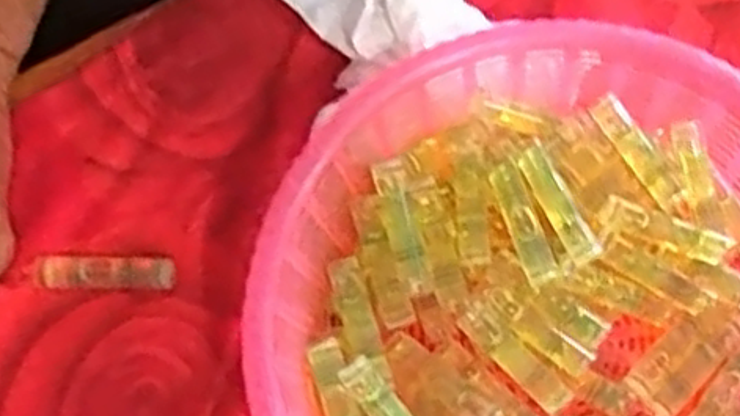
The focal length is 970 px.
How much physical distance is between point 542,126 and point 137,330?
0.467 ft

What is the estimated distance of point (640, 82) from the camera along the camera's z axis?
0.944 ft

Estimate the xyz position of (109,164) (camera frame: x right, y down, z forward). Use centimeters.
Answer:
(-8.4, -1.4, 33.2)

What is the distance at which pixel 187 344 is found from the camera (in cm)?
31.4

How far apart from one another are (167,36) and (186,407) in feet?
0.41

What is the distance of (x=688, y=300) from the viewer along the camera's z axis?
28.4cm

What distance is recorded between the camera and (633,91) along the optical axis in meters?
0.29

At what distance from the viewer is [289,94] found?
330 mm

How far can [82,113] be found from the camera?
0.34 metres

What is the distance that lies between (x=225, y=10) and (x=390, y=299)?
4.80 inches

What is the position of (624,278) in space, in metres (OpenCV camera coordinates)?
(0.077, 0.021, 0.287)

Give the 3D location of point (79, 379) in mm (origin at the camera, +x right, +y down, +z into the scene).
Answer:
(-88, 53, 313)

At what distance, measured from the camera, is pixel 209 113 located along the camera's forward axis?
332mm

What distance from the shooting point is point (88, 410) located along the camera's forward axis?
0.31 meters

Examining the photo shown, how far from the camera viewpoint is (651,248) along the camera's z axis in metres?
0.28

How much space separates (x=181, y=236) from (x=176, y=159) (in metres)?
0.03
